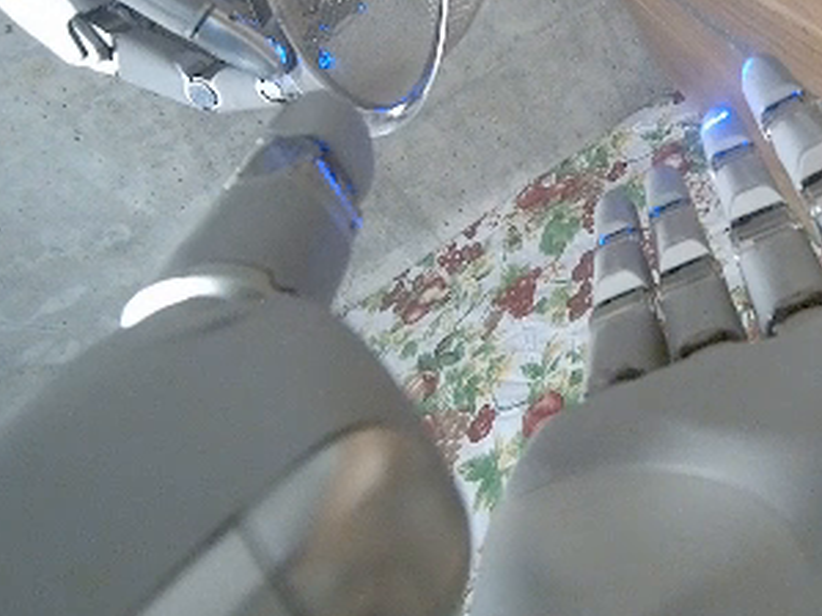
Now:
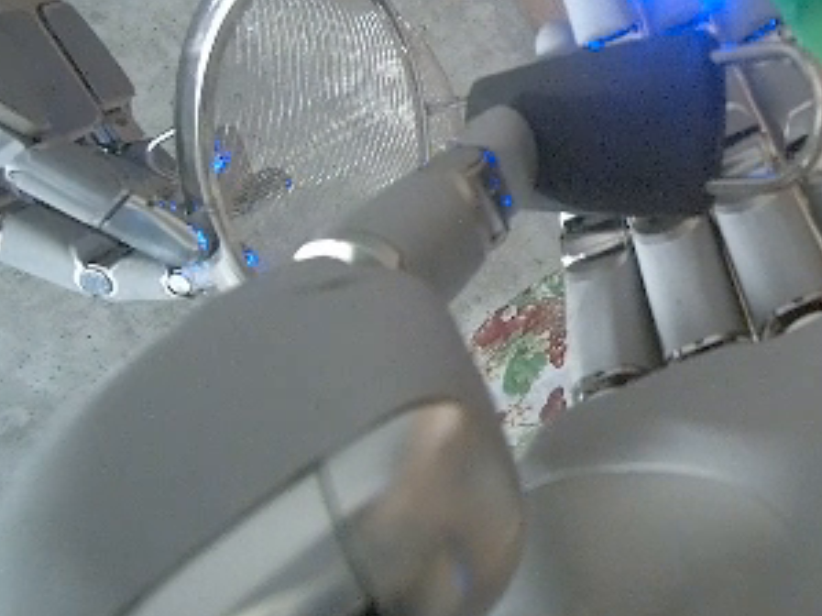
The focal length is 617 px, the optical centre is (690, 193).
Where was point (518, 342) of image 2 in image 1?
[555, 208]
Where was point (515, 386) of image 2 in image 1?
[551, 246]
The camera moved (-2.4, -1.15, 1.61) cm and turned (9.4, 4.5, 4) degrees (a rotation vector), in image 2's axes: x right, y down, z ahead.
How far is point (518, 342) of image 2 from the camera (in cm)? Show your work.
In image 1: (555, 208)
Lens distortion: small, but non-square pixels can throw off triangulation
Depth: about 96.9 cm
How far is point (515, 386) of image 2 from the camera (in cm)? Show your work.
In image 1: (551, 246)
Lens distortion: small, but non-square pixels can throw off triangulation
Depth: about 89.7 cm
